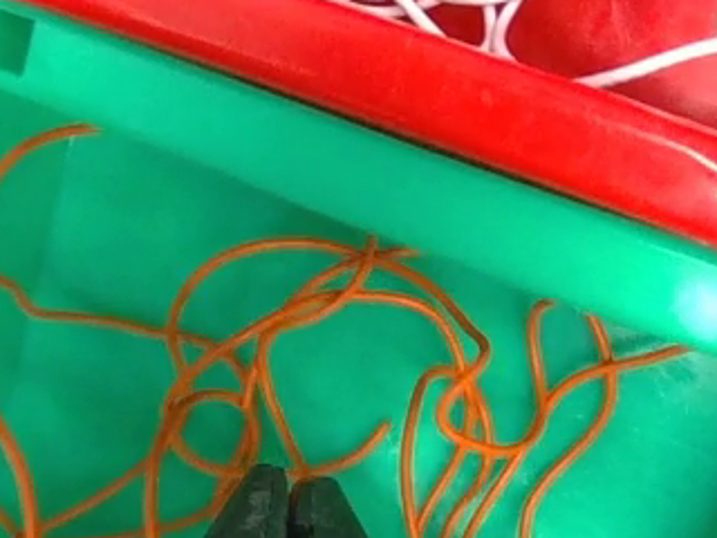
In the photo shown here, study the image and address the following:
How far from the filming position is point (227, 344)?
0.19 meters

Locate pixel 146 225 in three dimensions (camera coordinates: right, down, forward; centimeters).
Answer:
(-4.2, -0.8, 19.1)

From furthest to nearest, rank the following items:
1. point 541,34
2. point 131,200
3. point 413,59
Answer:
point 131,200, point 541,34, point 413,59

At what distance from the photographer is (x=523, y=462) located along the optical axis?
0.611 feet

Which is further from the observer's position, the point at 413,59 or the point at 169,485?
the point at 169,485

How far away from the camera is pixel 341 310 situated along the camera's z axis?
0.19 m

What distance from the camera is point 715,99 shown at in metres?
0.17

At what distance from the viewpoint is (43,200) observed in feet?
0.61

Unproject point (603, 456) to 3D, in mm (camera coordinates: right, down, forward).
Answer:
(46, 36, 183)

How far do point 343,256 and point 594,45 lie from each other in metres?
0.06

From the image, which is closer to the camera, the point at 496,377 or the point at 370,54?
the point at 370,54

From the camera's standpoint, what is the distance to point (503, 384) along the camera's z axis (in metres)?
0.18

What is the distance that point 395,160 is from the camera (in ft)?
0.35

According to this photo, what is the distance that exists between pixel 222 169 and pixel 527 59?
0.258ft

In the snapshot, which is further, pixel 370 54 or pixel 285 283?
pixel 285 283

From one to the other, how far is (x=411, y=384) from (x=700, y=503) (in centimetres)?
5.9

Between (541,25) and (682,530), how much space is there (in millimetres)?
96

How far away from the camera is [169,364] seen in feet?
0.64

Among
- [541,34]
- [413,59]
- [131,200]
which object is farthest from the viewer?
[131,200]

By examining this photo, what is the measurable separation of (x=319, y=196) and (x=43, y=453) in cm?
12.3

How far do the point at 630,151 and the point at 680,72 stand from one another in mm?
75

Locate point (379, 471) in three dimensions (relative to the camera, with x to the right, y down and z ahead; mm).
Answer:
(4, 41, 191)

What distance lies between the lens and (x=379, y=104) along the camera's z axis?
10.4cm
